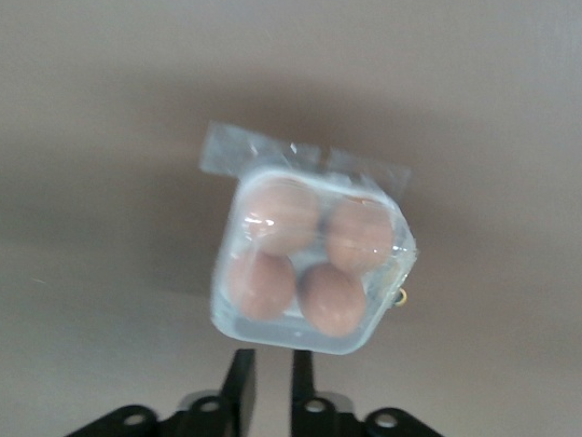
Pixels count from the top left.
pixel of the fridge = Not in view
the spot at (232, 417) depth estimate = 119 mm
real distance the spot at (179, 92) to the spot at (160, 333) = 178 mm
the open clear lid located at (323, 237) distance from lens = Not in view
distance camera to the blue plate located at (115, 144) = Not in frame
the box located at (312, 259) range from camera = 230 mm
